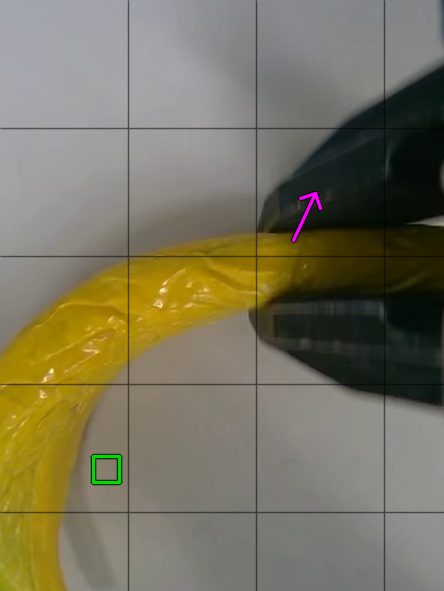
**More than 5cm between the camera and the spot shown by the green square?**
yep

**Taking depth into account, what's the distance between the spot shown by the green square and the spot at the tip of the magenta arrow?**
about 9.4cm

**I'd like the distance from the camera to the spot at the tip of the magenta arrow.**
about 7.0cm

